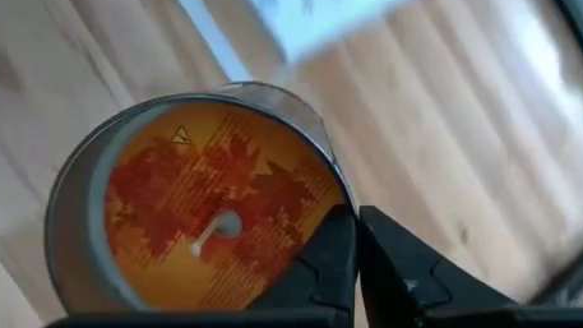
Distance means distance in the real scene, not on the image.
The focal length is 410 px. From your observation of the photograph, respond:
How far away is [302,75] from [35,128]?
0.205 m

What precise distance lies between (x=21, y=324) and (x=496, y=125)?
42.6cm

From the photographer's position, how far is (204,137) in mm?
121

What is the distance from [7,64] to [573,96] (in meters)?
0.512

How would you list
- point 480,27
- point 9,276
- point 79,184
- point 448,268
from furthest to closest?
point 480,27 > point 9,276 > point 79,184 > point 448,268

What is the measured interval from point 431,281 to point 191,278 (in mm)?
84

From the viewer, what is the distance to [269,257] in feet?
0.413

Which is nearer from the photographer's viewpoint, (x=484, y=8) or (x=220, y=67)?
(x=220, y=67)

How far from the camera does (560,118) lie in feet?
1.337

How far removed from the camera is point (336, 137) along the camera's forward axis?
357 millimetres

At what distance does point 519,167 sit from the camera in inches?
15.60

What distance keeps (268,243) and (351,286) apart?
0.206 ft

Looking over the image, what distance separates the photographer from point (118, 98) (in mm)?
320

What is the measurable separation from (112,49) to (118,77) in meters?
0.022

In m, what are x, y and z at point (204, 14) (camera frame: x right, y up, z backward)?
(-0.070, 0.121, -0.336)

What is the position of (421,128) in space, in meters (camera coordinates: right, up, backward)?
(0.121, 0.033, -0.375)

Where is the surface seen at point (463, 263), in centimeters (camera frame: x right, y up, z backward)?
(16.2, -9.3, -38.0)

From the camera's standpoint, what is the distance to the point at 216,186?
124mm

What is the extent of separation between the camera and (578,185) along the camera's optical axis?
1.349 feet

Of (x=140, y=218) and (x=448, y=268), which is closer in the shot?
(x=448, y=268)

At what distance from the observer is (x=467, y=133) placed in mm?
385

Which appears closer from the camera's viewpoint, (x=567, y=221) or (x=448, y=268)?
(x=448, y=268)

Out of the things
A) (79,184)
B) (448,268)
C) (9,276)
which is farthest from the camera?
(9,276)
